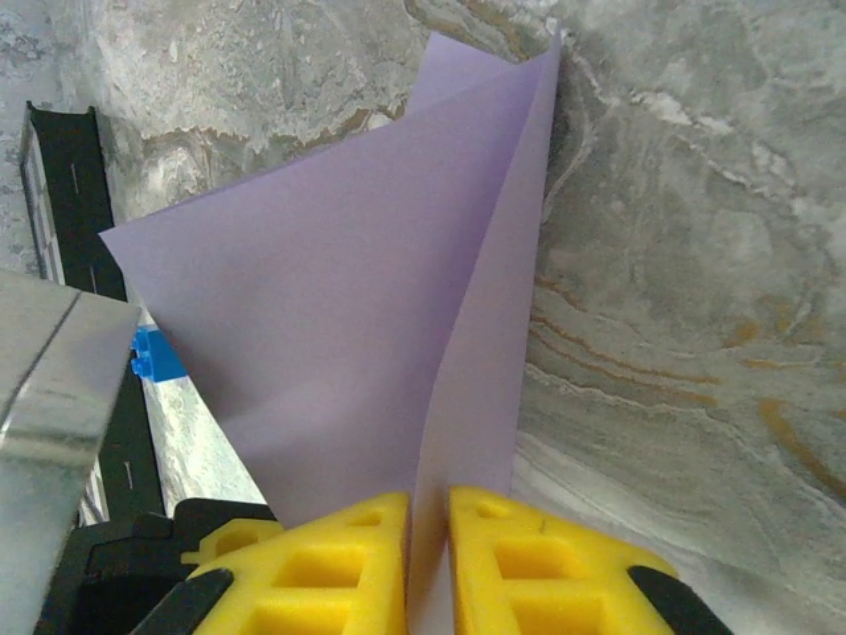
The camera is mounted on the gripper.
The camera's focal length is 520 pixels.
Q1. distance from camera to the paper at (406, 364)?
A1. 0.111 m.

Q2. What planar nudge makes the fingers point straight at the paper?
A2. 0.005 m to the left and 0.015 m up.

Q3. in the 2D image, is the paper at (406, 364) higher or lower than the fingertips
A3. Higher.

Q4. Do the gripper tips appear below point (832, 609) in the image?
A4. No.

